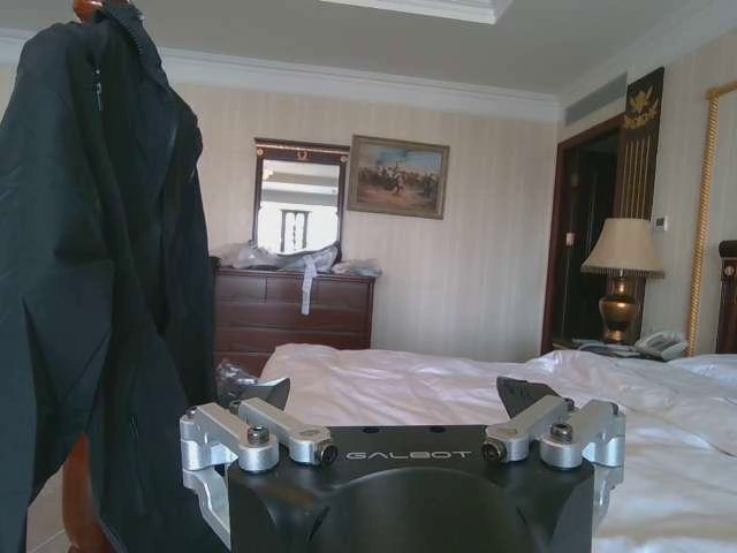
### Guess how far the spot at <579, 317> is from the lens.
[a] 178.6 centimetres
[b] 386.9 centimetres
b

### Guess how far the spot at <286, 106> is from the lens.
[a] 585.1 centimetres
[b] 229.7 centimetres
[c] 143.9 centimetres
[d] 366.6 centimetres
d

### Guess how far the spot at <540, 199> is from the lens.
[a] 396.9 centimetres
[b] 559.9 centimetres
a

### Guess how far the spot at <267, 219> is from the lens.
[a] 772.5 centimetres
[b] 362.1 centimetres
b

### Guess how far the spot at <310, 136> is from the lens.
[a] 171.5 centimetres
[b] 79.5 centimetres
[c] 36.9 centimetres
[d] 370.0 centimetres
d

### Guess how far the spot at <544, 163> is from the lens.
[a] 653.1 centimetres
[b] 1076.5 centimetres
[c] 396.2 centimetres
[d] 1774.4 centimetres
c

